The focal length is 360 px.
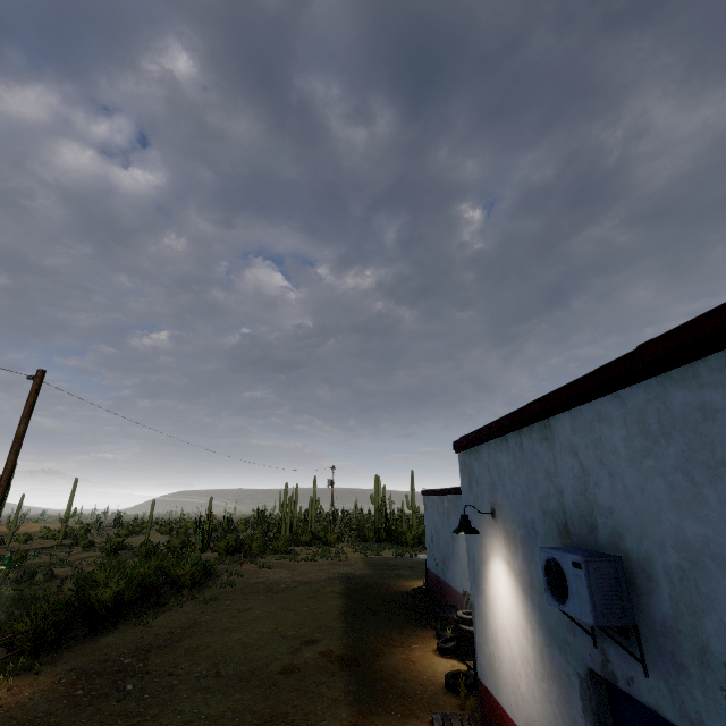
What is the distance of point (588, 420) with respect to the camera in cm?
389

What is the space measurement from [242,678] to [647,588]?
904 cm

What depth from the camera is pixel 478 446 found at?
6957 mm

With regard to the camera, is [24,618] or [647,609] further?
[24,618]

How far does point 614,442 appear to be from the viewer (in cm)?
351

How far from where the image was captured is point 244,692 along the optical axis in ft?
25.1

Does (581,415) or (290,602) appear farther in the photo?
(290,602)

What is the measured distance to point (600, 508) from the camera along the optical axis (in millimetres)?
3668

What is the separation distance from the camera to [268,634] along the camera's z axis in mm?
11039

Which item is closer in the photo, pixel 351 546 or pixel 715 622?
pixel 715 622

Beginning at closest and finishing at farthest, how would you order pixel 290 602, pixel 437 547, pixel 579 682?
1. pixel 579 682
2. pixel 290 602
3. pixel 437 547

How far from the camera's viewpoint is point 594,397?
3.71m

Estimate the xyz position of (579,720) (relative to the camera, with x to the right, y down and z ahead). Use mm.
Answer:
(2329, 3857, 3912)

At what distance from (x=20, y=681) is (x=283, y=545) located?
2350 cm

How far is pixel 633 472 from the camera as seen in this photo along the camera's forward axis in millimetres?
3270

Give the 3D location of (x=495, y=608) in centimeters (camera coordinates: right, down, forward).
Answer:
(220, 409, 604)

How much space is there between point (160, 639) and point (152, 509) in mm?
41963

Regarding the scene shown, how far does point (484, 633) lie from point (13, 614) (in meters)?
12.8

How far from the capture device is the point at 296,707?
7.09 m

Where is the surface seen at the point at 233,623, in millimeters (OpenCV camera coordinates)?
(-4378, 8774, 12234)

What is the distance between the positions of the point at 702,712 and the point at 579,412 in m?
2.43

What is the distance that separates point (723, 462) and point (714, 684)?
1.56 meters

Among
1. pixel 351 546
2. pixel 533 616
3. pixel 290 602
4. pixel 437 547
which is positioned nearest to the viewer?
pixel 533 616
